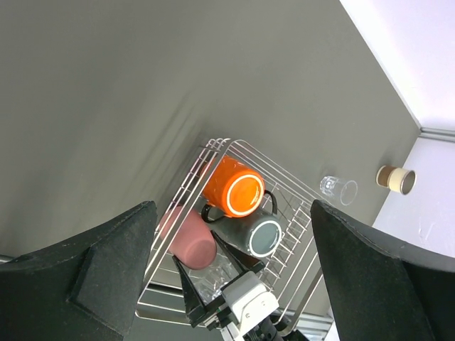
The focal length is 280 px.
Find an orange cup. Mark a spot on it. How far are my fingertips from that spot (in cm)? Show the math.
Where the fingertips would meet: at (232, 206), depth ≈ 14.9 cm
Orange cup: at (234, 188), depth ≈ 43.6 cm
Forward = object depth - fingertip depth = 43.6 - 14.9 = 28.7 cm
Right of the fingertips ≈ 0.5 cm
Down from the fingertips ≈ 0.8 cm
Distance = √(forward² + right² + down²) = √(28.7² + 0.5² + 0.8²) = 28.7 cm
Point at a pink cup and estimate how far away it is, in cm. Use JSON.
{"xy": [193, 245], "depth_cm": 40.5}
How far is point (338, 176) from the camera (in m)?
0.755
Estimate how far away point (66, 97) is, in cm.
38.1
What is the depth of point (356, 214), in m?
0.855
